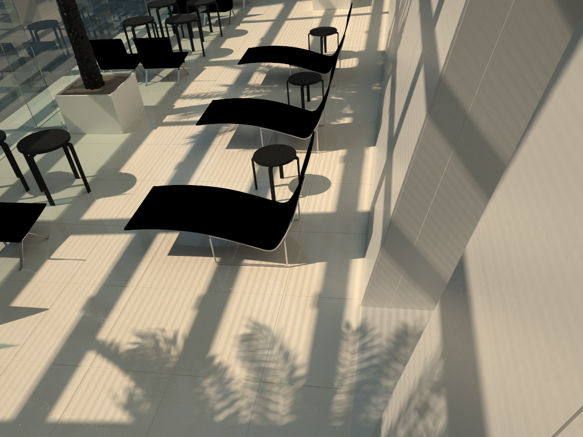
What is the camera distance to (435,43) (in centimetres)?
415

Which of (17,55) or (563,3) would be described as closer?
(563,3)

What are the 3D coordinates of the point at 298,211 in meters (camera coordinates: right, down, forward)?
(0.08, -0.08, 6.42)

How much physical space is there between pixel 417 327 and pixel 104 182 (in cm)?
506

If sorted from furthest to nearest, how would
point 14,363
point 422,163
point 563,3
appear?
point 14,363 > point 422,163 > point 563,3

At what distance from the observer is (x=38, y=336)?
487 cm

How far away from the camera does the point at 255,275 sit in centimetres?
542

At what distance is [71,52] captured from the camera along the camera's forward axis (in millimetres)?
10379

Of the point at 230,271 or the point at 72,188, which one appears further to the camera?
the point at 72,188

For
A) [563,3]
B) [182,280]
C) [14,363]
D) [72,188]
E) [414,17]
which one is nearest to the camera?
[563,3]

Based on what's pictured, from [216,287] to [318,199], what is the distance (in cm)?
199

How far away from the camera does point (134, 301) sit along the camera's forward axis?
520cm

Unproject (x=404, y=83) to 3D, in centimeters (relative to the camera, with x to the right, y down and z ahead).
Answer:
(122, -144, 576)

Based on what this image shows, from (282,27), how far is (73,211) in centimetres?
837

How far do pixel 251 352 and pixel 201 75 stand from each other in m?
7.73

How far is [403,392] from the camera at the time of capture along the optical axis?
91.7 inches

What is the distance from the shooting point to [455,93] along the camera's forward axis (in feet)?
12.0

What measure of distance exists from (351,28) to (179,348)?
33.4 ft

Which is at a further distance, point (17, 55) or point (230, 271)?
point (17, 55)

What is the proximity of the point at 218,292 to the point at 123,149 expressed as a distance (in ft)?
13.3

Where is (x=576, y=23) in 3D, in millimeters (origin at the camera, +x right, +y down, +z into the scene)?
(1734, -1165, 3305)

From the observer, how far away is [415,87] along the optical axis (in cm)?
471

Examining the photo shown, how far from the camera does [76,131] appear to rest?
8.92 metres
